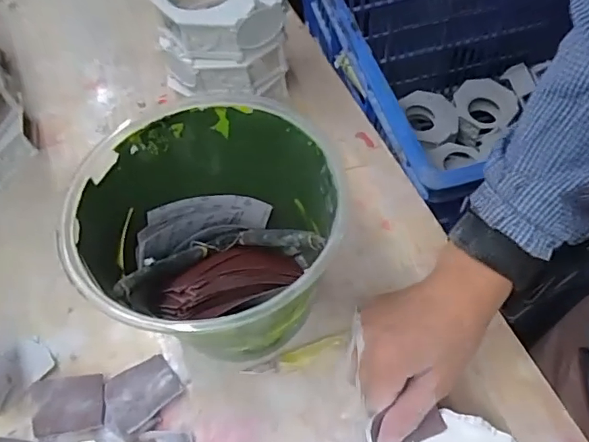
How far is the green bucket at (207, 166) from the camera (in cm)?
35.7
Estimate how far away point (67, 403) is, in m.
0.356
